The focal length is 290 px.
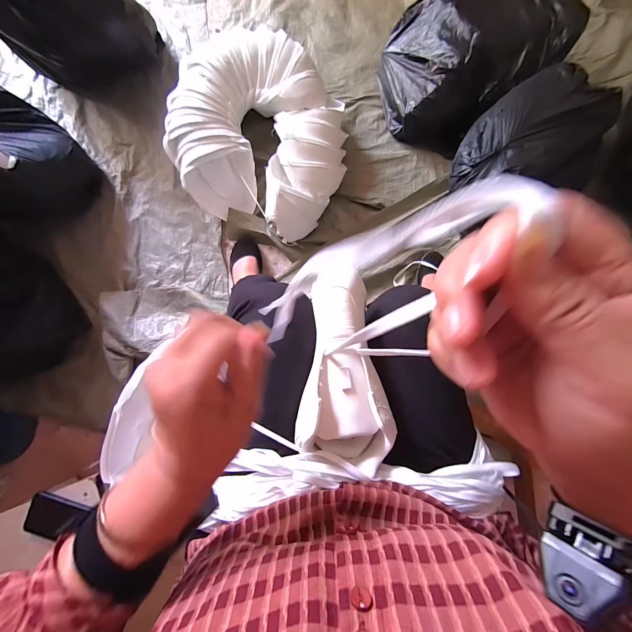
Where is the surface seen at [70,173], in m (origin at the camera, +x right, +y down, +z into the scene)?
(-0.679, -0.393, 0.808)

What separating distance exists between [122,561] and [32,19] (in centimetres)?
116.9

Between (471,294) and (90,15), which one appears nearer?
(471,294)

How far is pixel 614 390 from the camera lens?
3.71 inches

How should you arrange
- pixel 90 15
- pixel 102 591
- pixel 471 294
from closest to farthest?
pixel 471 294 < pixel 102 591 < pixel 90 15

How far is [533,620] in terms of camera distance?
0.523 feet

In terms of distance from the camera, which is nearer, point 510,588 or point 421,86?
point 510,588

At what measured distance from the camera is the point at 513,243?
0.316 feet

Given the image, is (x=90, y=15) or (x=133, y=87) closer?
(x=90, y=15)

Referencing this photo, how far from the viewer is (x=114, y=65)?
866mm

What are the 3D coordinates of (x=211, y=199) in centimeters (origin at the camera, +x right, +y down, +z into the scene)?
(-29.5, -32.7, 82.1)

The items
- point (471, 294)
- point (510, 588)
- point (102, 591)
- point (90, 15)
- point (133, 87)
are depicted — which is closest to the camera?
point (471, 294)

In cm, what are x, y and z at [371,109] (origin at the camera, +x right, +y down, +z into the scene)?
(16.9, -62.8, 88.7)

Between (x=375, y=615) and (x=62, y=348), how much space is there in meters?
0.96

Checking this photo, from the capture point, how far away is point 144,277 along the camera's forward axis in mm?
854

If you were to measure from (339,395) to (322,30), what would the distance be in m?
1.18

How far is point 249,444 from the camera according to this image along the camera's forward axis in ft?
1.11

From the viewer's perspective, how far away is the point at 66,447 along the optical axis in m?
0.85

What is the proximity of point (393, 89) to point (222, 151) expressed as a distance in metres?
0.51

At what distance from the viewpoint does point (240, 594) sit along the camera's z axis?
0.19 m

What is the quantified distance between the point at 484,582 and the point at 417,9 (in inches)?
44.93

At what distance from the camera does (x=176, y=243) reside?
0.87 m

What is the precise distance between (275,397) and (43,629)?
23.7 cm
